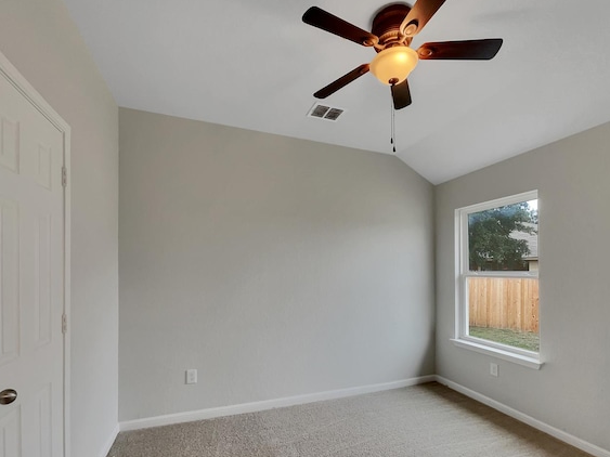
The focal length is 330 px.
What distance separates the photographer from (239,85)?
242 cm

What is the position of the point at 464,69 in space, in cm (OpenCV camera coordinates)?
(106, -105, 216)

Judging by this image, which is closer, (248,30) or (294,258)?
(248,30)

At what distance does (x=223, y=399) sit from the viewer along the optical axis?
9.48ft

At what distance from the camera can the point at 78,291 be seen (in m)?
1.83

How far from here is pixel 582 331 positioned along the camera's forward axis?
235cm

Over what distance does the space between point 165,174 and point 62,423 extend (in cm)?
188

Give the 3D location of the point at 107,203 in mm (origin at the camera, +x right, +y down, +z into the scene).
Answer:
(-1436, -185, 2413)

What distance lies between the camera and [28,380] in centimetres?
132

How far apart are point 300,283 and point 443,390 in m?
1.94

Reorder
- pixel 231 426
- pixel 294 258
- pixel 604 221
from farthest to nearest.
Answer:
pixel 294 258 → pixel 231 426 → pixel 604 221

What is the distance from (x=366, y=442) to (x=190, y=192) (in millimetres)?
2492

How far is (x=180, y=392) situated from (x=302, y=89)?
8.76ft

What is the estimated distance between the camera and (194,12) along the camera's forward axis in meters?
1.77

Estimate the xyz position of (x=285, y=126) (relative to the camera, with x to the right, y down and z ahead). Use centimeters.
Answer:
(-18, -95, 305)

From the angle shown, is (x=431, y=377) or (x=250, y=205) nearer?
(x=250, y=205)

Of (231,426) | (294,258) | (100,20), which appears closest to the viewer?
(100,20)

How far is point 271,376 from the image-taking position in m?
3.04

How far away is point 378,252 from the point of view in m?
3.55

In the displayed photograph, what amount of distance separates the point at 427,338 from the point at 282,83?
309 centimetres

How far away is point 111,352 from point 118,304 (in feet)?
1.23

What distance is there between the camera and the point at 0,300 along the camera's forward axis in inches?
45.8
